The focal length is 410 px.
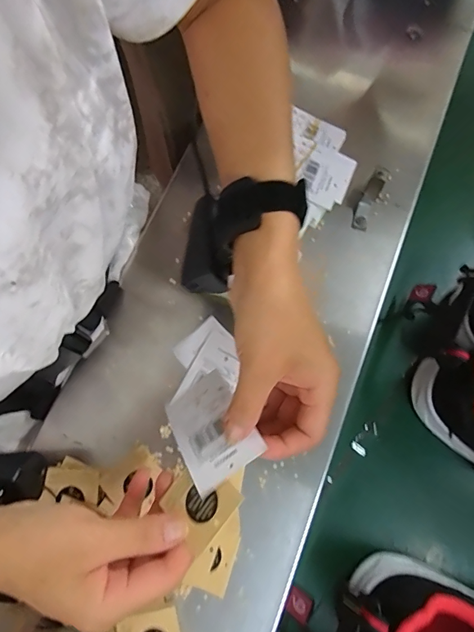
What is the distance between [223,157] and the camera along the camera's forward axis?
0.284 metres

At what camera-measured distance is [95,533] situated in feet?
0.730

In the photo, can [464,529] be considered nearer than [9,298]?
No

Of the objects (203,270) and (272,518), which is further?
(272,518)

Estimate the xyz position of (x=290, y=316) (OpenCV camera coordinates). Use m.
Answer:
(0.030, 0.000, 0.234)

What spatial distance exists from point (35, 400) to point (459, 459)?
0.382 metres

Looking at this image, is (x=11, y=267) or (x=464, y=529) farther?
(x=464, y=529)

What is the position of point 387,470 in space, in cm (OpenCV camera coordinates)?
(14.2, 14.6, 38.7)

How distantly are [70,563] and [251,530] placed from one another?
6.40 inches

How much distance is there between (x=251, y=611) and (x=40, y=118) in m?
0.356

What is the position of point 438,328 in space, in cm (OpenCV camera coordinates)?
(18.6, 1.2, 37.9)

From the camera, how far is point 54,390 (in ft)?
1.169

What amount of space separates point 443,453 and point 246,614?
0.219 m

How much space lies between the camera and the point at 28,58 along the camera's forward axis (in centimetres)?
14.7

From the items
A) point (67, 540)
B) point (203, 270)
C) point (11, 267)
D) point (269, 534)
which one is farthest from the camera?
point (269, 534)

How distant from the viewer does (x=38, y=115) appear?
16.1cm

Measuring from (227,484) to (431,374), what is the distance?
0.671ft

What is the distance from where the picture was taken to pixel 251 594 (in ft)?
1.057

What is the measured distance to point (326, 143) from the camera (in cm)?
40.3

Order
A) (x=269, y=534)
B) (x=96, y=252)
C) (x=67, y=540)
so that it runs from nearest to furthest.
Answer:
(x=67, y=540)
(x=96, y=252)
(x=269, y=534)

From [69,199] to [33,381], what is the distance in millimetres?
197

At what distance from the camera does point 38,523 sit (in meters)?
0.221

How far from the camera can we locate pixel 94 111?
195 mm
